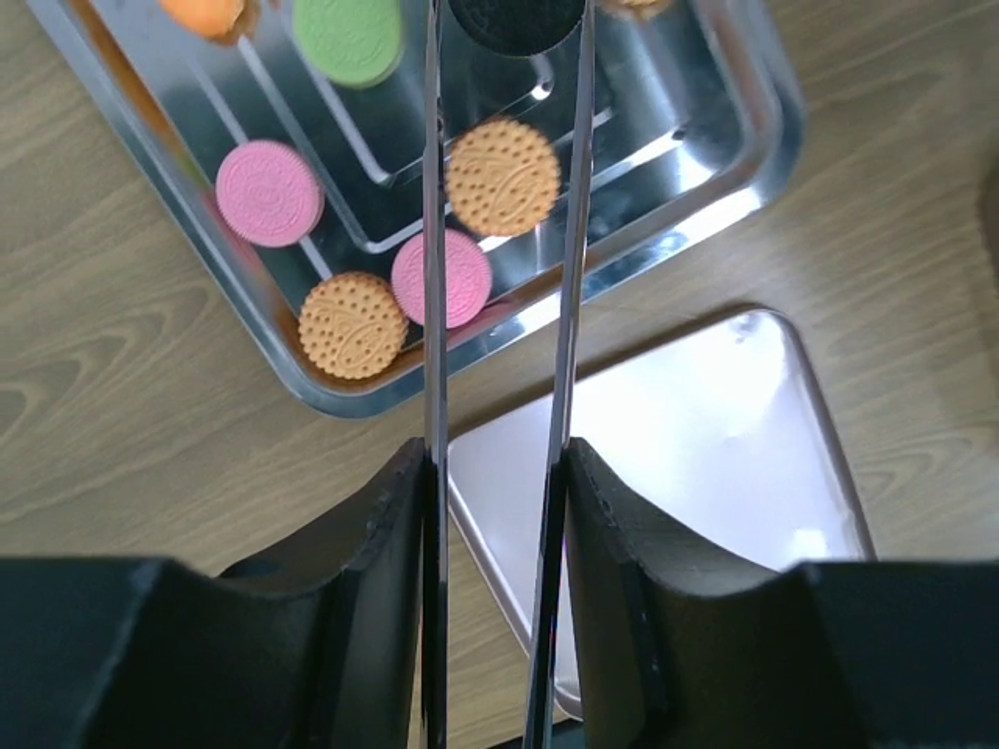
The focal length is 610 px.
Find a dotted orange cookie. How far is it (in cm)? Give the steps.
Position in the image: (351, 320)
Opposite edges: (326, 282), (377, 373)
Span in the image = √((377 - 326)² + (373 - 282)²) = 104 px
Physical span ≈ 4.7 cm
Depth = focal length · physical span / span in the image = 610 · 4.7 / 104 = 27.6 cm
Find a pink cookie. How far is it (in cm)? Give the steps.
Position in the image: (269, 194)
Opposite edges: (228, 155), (307, 233)
Span in the image = √((307 - 228)² + (233 - 155)²) = 111 px
Physical span ≈ 4.6 cm
Depth = focal length · physical span / span in the image = 610 · 4.6 / 111 = 25.3 cm
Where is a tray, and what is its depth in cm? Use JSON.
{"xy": [712, 422], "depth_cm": 29.9}
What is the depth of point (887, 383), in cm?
29.4
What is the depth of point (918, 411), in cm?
29.7
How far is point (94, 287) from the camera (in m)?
0.288
